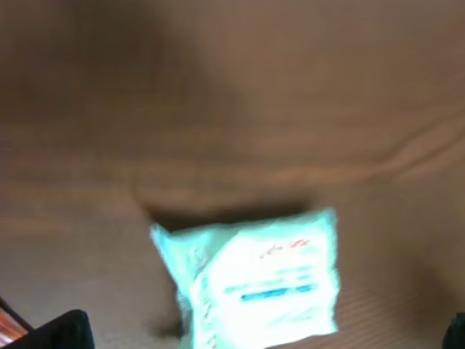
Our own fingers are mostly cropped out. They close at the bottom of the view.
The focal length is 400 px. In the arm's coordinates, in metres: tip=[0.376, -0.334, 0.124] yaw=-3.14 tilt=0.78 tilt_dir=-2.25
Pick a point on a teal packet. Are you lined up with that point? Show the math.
Teal packet: at (253, 273)
Spot straight below the gripper: (125, 283)
Gap right in the picture ≈ 0.063 m
Gap up in the picture ≈ 0.006 m
Picture right, in the arm's axes = (cos(yaw), sin(yaw)) = (cos(-3.14), sin(-3.14)) = (-1.000, -0.002)
Picture up, in the arm's axes = (-sin(yaw), cos(yaw)) = (0.002, -1.000)
Move = gap right × picture right + gap up × picture up = 0.063 × (-1.000, -0.002) + 0.006 × (0.002, -1.000) = (-0.063, -0.006) m
Goal = tip + move = (0.376, -0.334) + (-0.063, -0.006) = (0.313, -0.340) m
Length of the move = √((-0.063)² + (-0.006)²) = 0.063 m
Lined up (within 0.02 m)? 0.063 ≥ 0.02, so no
